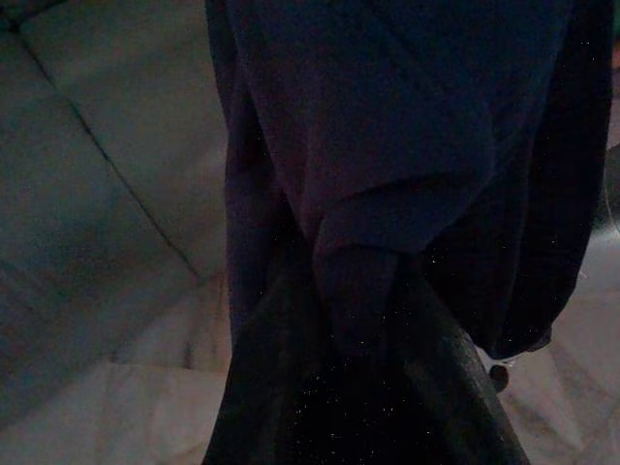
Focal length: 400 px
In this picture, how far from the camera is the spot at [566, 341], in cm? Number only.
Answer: 75.4
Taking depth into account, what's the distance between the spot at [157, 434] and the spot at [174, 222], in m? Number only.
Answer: 0.430
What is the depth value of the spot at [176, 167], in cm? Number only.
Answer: 46.5
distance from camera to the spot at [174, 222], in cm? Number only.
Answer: 49.2
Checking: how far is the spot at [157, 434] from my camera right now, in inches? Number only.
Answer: 27.1
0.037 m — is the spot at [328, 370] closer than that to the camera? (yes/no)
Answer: no
